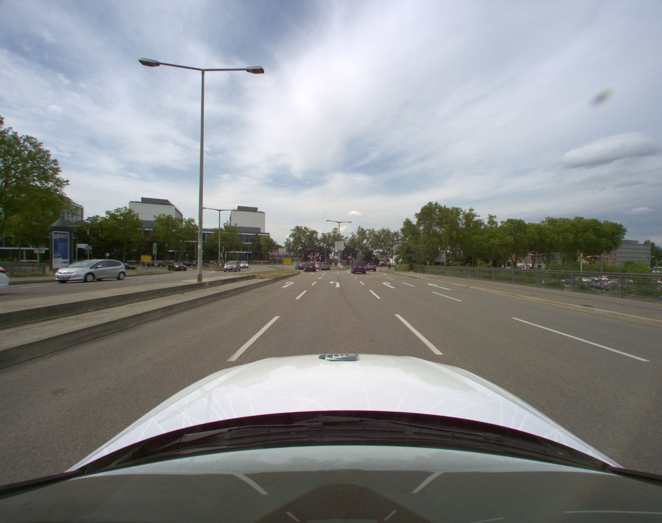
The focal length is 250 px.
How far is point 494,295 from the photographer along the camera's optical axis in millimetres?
11934

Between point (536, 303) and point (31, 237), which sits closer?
point (536, 303)

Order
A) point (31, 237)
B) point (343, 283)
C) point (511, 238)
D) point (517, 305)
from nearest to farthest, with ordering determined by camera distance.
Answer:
point (517, 305)
point (343, 283)
point (31, 237)
point (511, 238)

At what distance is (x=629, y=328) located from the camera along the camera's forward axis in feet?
19.6

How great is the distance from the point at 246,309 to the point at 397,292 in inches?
292

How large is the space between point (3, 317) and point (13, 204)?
51.8 meters

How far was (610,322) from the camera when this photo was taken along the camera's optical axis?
256 inches

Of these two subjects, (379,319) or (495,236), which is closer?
(379,319)

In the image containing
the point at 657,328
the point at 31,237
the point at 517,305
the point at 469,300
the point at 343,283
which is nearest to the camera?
the point at 657,328

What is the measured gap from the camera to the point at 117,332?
5.26m

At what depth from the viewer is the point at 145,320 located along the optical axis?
6220 mm

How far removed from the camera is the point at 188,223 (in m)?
69.7

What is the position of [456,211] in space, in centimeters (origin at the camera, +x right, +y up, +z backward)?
(3880, 1524, -7942)

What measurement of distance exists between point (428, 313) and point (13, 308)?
9687 mm

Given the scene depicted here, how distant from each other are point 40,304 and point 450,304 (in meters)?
11.2

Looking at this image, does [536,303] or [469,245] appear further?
[469,245]

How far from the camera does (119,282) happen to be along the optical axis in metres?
16.1

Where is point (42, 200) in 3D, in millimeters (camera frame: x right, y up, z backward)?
(-46433, 9299, -39207)

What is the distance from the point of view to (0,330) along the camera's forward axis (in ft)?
14.4

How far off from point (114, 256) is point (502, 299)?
3206 inches

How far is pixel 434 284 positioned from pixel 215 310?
1417 cm

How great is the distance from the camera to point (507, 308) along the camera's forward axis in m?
8.41

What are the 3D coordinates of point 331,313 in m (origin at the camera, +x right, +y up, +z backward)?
(-0.12, -1.50, -7.10)
